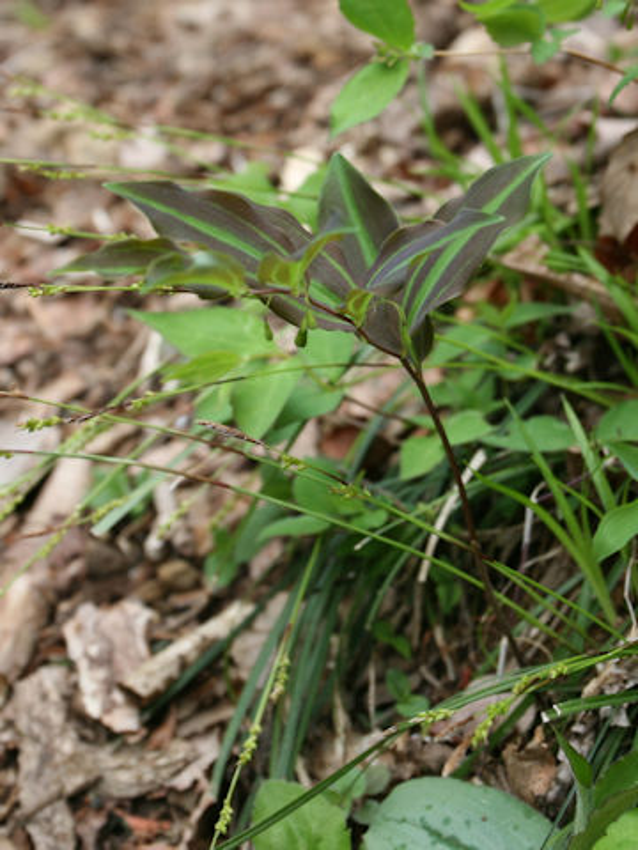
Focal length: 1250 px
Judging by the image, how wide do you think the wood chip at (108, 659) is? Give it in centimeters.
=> 3.8 centimetres.
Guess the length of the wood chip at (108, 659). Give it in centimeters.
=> 5.9 centimetres.
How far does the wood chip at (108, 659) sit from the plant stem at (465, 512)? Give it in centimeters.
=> 23.0 centimetres.
